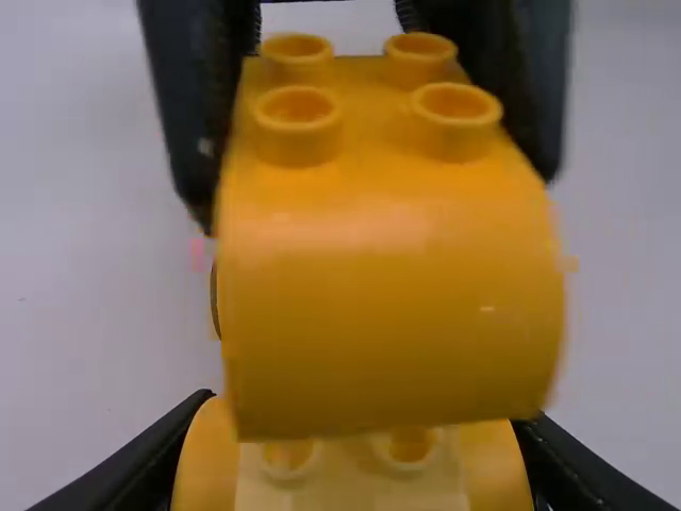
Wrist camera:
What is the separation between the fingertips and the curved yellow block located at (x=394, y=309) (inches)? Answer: 2.5 in
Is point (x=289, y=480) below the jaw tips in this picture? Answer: yes
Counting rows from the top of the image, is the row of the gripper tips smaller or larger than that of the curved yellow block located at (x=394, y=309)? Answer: larger
